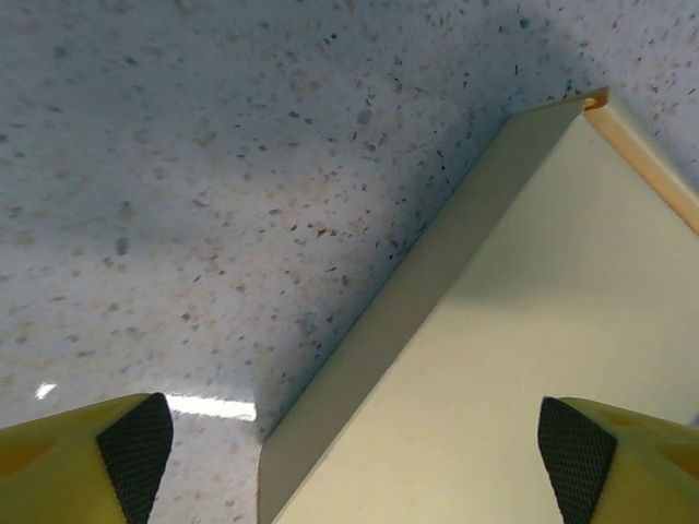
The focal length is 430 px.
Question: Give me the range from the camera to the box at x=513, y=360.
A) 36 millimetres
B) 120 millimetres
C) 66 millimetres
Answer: B)

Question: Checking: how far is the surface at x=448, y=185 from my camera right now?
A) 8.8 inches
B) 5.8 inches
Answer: B)

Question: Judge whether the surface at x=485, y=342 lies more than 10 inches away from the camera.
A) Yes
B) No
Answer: B)

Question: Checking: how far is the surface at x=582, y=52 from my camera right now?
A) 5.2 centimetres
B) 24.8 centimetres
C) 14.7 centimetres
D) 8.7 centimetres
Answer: C)

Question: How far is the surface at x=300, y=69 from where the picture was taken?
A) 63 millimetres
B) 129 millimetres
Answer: B)

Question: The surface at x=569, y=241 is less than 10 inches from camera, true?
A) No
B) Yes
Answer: B)

